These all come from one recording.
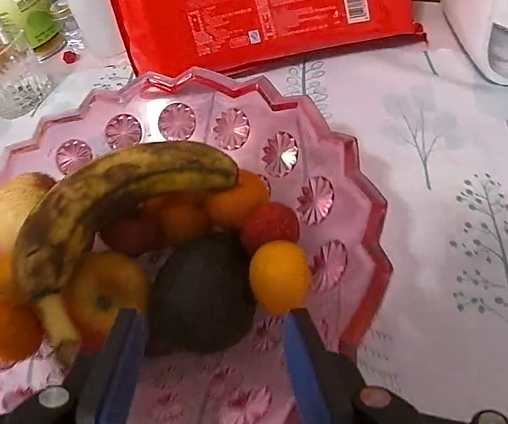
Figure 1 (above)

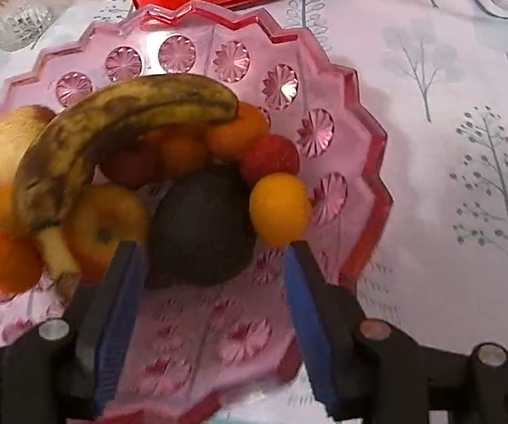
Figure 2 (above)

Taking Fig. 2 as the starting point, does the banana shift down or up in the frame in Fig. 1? down
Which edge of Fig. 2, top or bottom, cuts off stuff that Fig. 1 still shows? top
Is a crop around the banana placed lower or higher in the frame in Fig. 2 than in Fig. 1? higher
